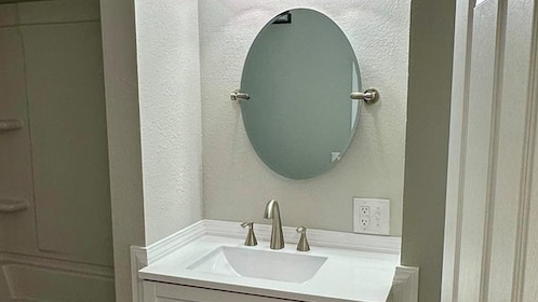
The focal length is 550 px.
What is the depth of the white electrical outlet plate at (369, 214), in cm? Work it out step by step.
Edge pixels: (372, 198), (372, 235)
Actual size ≈ 13.9 cm
Size in pixels = 235 - 198 = 37 px
Depth = focal length × actual size / size in pixels = 550 × 13.9 / 37 = 206.6 cm
